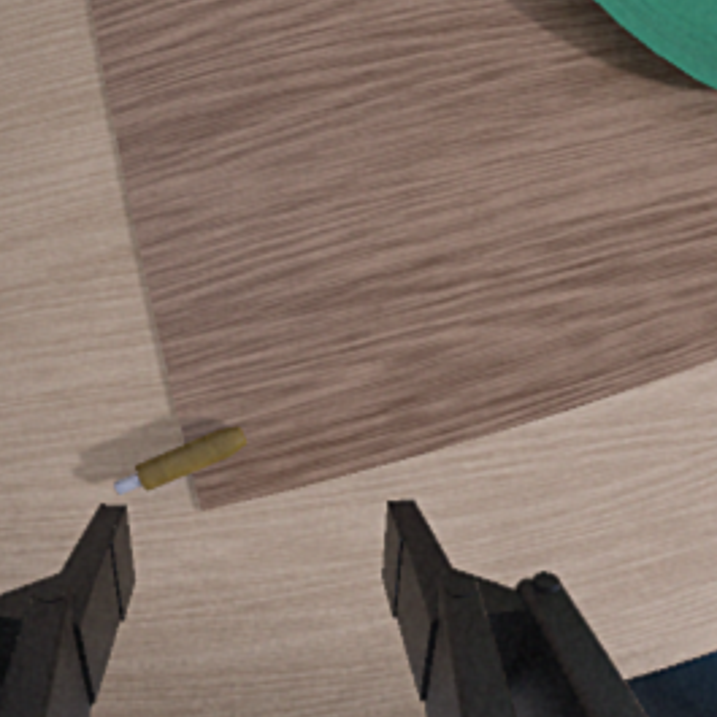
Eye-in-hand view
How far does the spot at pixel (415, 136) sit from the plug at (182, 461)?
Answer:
approx. 15.4 centimeters
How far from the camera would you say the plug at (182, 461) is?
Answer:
approx. 23.5 centimeters
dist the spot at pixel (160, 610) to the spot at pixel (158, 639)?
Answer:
approx. 1.2 centimeters
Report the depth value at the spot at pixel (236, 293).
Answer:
approx. 25.4 centimeters
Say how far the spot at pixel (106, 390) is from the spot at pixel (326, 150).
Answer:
approx. 12.7 centimeters
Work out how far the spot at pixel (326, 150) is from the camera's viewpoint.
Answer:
approx. 26.2 centimeters
